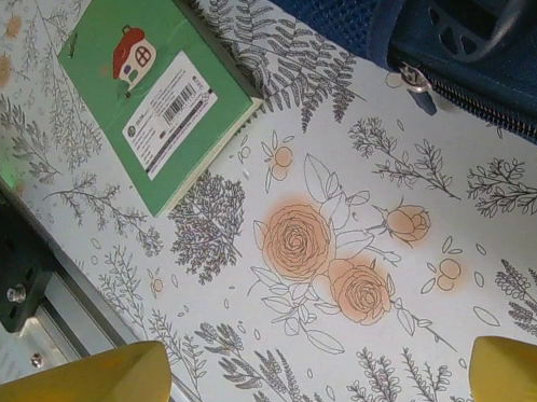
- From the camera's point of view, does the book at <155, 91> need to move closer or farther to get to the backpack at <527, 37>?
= closer
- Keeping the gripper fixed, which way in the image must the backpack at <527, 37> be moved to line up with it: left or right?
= left
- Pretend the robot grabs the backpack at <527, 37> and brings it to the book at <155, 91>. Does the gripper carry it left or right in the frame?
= left
